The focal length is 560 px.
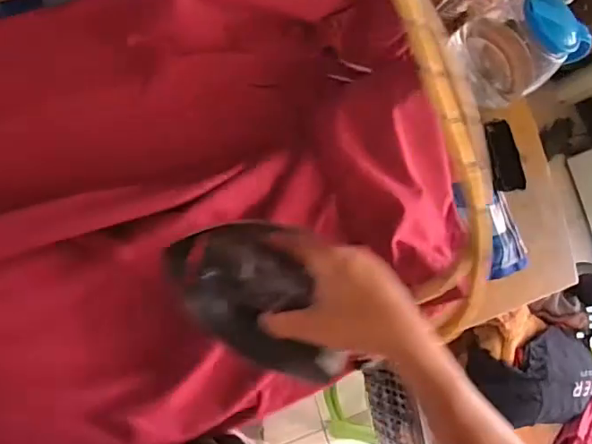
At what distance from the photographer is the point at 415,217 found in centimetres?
63.0

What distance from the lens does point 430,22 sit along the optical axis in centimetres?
39.9

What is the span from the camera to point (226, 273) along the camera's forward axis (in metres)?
0.392

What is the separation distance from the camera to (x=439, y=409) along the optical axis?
358mm

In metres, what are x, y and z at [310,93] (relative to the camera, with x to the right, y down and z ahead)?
(0.019, -0.152, 0.645)

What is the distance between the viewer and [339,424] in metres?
1.313

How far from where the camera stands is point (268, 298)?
15.57 inches

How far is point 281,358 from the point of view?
0.515 meters

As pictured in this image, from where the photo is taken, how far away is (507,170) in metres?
0.768

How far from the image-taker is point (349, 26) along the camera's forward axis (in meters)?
0.678
